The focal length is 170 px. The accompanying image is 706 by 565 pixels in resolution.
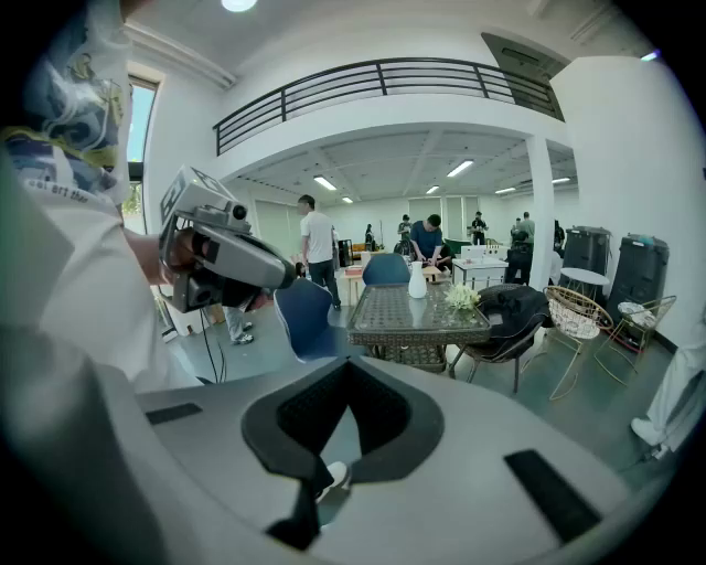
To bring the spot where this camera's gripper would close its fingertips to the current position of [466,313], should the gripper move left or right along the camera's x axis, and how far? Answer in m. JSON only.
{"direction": "right", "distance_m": 0.532}

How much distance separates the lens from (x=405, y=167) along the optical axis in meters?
3.661

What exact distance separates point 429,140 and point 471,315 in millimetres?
3046

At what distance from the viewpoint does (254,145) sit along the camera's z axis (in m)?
1.918

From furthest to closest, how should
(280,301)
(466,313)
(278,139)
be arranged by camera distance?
(278,139)
(280,301)
(466,313)

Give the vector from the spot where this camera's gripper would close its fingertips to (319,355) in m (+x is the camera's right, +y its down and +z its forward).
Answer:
(-0.191, 0.407, 0.816)

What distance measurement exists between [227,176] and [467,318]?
3554 millimetres

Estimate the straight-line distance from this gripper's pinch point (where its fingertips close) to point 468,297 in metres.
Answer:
0.786

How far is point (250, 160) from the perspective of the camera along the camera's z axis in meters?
1.995

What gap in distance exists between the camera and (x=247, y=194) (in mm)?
3198

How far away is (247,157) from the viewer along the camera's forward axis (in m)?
1.988

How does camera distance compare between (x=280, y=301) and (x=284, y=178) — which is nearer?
(x=280, y=301)

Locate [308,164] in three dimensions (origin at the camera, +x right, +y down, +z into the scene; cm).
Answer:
(-94.5, -241.9, 308.2)

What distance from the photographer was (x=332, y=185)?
383.1cm

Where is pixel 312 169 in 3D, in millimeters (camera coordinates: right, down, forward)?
(-918, -2508, 3372)

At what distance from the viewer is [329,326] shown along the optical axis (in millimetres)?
1191

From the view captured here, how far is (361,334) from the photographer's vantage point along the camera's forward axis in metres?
0.678

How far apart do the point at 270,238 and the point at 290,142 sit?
114.90 inches

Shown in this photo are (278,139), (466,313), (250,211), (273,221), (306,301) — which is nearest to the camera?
(466,313)

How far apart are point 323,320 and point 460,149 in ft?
13.386

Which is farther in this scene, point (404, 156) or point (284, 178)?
point (284, 178)

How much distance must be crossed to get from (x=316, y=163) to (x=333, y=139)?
4.924 ft

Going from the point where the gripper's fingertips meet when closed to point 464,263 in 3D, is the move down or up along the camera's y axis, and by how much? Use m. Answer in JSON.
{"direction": "up", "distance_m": 0.270}

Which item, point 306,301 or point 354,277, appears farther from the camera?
point 354,277

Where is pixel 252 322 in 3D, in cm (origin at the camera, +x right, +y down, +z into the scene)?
(-156.1, 69.0, 230.6)

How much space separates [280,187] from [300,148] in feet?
8.884

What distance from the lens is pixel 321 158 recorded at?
2.575m
